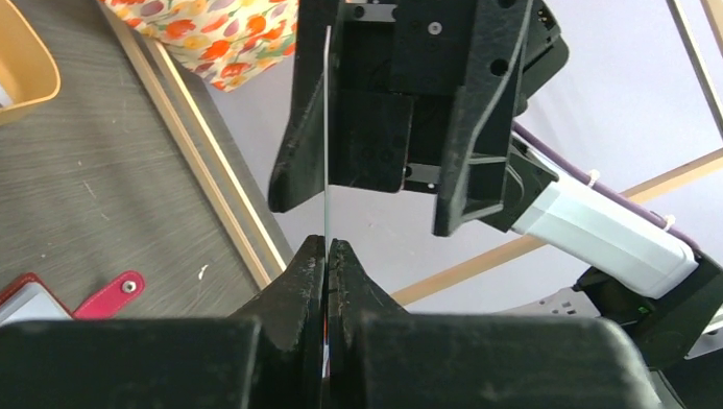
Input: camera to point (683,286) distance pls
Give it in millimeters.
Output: 407 mm.
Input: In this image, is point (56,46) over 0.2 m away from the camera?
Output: Yep.
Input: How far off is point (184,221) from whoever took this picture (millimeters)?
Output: 478 mm.
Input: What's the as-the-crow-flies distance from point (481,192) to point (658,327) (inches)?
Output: 12.4 in.
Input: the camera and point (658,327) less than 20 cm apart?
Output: Nope.
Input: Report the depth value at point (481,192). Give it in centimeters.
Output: 20.9 cm.
